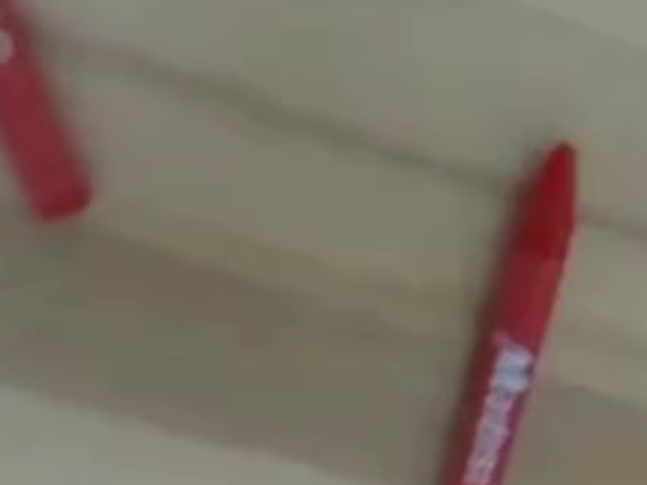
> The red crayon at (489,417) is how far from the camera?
~0.139 metres
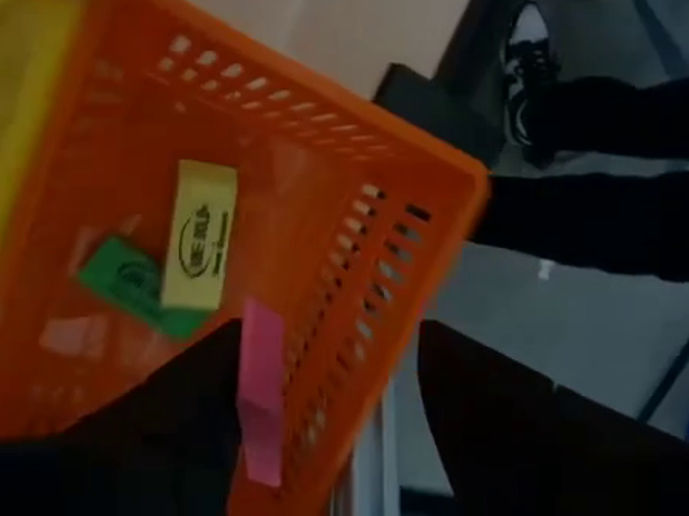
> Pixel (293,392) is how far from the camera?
~0.184 metres
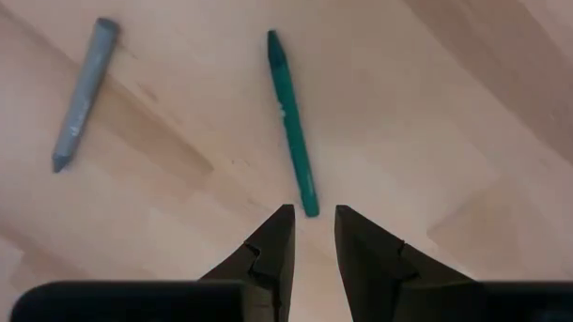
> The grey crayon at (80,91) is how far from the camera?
~0.144 metres
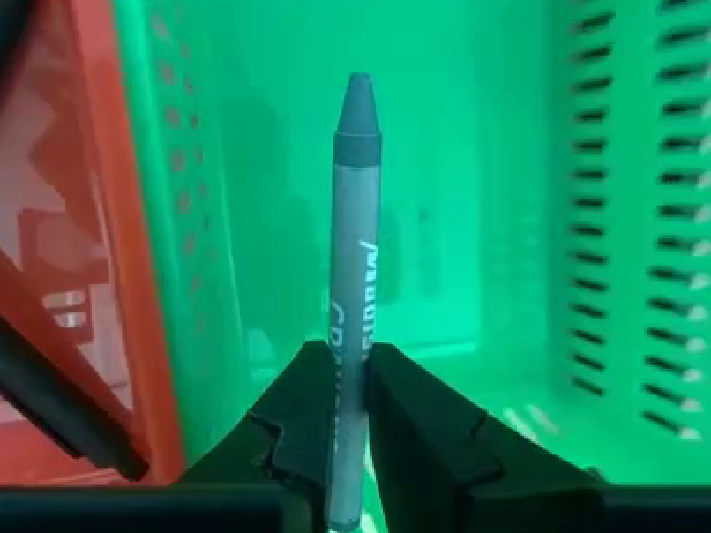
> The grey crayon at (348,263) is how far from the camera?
~0.092 metres
